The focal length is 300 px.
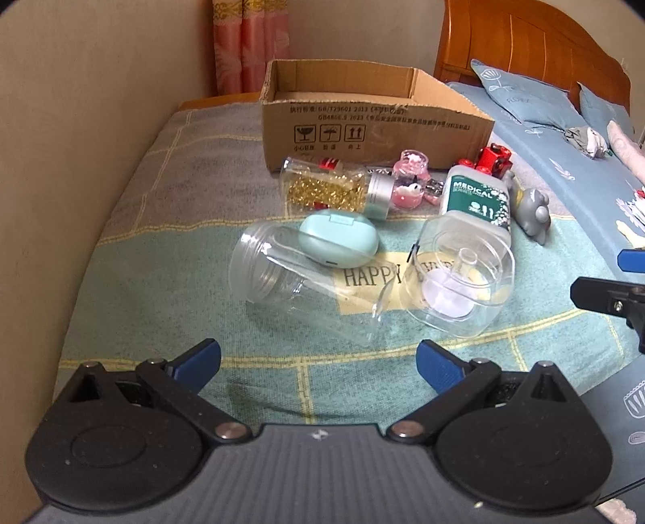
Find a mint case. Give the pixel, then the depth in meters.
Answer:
(338, 240), 0.212 meters

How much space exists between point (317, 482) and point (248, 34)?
0.793 metres

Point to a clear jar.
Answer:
[298, 290]

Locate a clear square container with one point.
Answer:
(459, 282)

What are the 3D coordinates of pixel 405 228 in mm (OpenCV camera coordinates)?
(74, -37, 253)

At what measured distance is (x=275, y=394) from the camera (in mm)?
158

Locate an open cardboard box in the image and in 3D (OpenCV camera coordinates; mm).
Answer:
(374, 117), at (52, -146, 257)

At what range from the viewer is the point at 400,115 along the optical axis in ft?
0.841

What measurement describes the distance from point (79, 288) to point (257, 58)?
0.670 m

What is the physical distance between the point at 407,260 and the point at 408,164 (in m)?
0.089

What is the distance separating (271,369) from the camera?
169 mm

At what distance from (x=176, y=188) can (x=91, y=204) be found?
0.093 metres

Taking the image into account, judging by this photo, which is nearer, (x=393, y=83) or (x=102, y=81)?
(x=102, y=81)

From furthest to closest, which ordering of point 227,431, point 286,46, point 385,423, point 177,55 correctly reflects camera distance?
point 286,46 → point 177,55 → point 385,423 → point 227,431

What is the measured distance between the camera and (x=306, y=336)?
18.5 centimetres

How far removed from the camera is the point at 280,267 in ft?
0.720

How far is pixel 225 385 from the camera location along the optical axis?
15.9cm

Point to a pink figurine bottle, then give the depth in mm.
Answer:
(411,179), 249 mm

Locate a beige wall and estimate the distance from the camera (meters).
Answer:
[81, 121], 0.188 meters

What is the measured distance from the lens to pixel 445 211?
21.7cm

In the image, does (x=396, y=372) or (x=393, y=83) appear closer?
(x=396, y=372)

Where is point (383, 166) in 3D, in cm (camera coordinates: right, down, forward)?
(6.8, -11.2, 30.3)

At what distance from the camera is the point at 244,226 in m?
0.246
